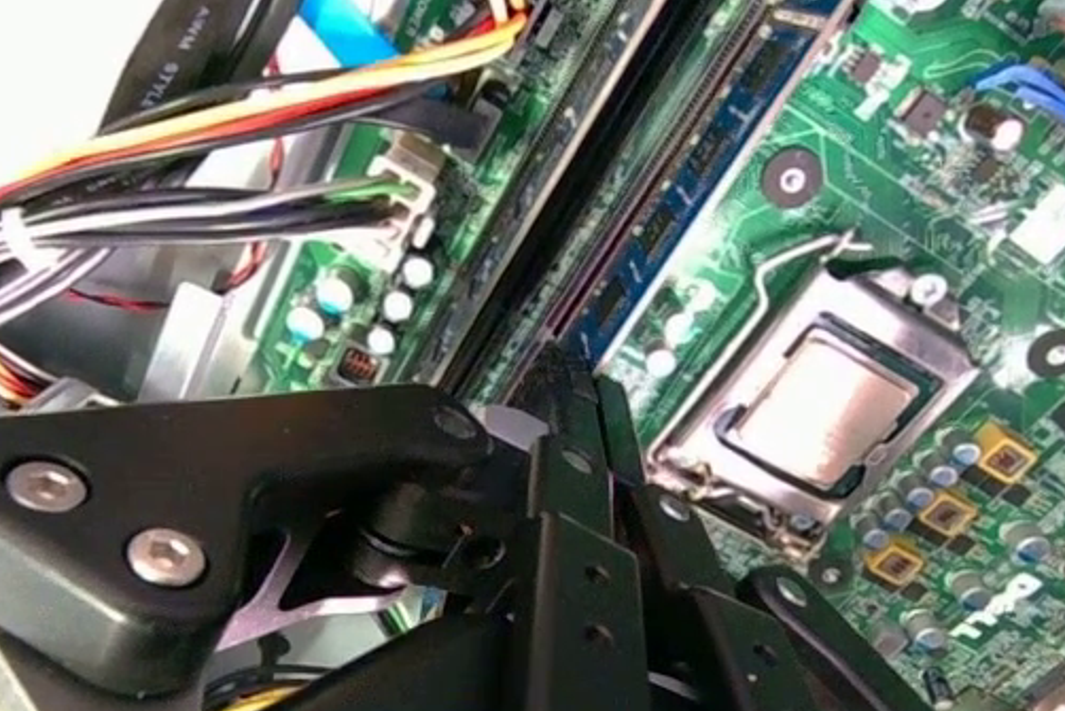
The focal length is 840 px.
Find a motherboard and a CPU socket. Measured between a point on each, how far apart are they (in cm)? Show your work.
Motherboard: pixel (873, 266), depth ≈ 17.4 cm
CPU socket: pixel (800, 419), depth ≈ 19.0 cm
Difference in the image plane ≈ 3.2 cm
Depth difference = 19.0 - 17.4 = 1.6 cm
Total distance = √(difference in the image plane² + depth difference²) = √(3.2² + 1.6²) = 3.6 cm
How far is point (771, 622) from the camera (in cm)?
10.6
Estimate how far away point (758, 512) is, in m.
0.208
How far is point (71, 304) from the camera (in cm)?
20.2
